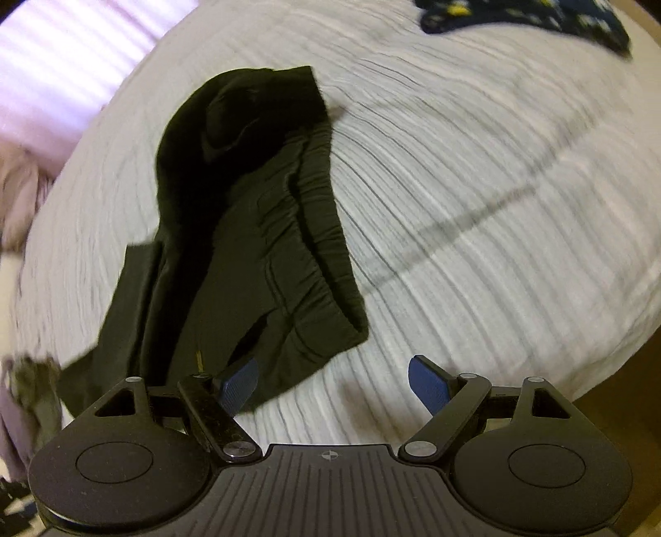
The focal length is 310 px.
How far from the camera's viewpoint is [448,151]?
0.235 meters

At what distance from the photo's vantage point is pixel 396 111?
268 mm

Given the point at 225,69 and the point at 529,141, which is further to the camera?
the point at 225,69

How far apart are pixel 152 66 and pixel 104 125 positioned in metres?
0.265

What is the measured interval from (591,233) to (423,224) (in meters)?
0.140

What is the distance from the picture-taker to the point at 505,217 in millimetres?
205

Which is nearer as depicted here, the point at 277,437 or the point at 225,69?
the point at 277,437

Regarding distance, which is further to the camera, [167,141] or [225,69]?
[225,69]

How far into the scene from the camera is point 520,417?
62mm

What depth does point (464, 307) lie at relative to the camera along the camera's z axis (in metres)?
0.203

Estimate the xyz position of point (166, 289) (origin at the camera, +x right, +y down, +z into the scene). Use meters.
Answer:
(-0.171, 0.003, 0.288)

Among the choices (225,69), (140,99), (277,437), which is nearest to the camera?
(277,437)

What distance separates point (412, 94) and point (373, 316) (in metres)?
0.228

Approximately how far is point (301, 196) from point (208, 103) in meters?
0.143

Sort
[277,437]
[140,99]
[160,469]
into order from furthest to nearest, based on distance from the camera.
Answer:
[140,99] → [277,437] → [160,469]

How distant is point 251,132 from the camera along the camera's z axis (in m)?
0.288

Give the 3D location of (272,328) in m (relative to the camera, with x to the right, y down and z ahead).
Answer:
(-0.047, 0.033, 0.241)

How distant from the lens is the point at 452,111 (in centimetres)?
23.9

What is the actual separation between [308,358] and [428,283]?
106mm

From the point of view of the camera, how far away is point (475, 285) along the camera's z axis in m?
0.204

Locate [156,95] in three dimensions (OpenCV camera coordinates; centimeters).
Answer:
(-45.1, -49.3, 58.4)

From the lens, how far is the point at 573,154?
0.182m

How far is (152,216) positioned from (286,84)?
1.005 ft
